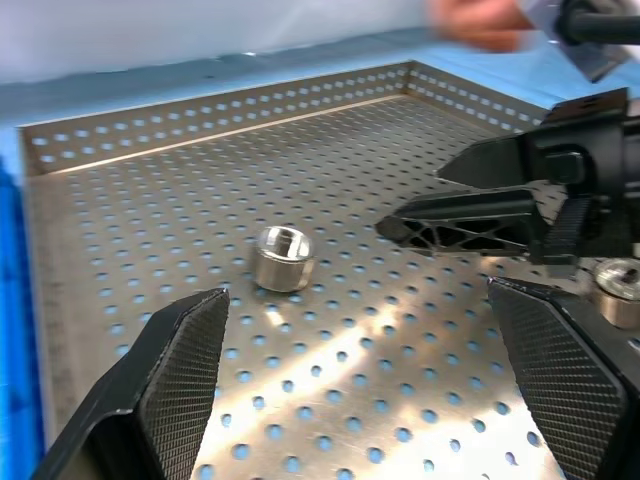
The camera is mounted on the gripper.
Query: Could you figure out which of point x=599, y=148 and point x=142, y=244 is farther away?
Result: Point x=142, y=244
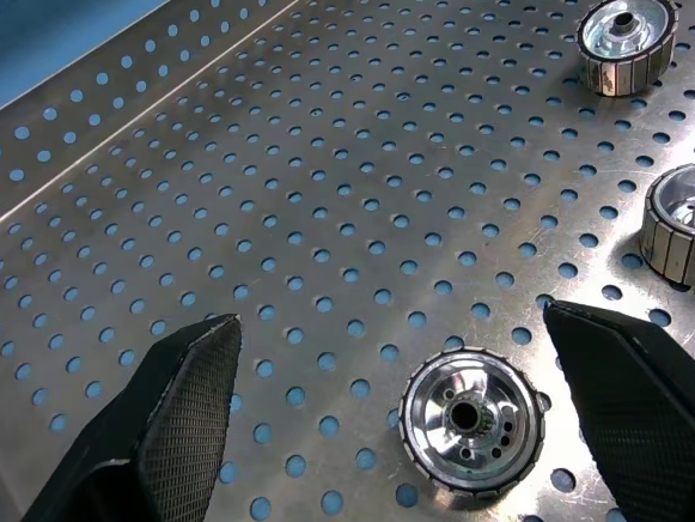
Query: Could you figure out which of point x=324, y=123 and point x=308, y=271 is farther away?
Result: Point x=324, y=123
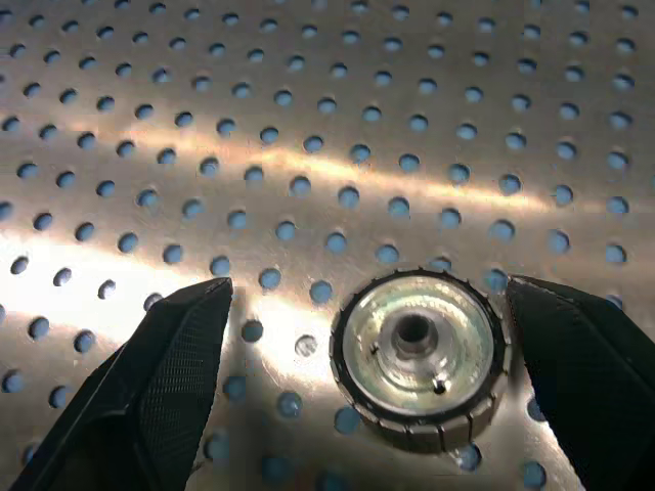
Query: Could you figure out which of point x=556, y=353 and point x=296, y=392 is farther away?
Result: Point x=296, y=392
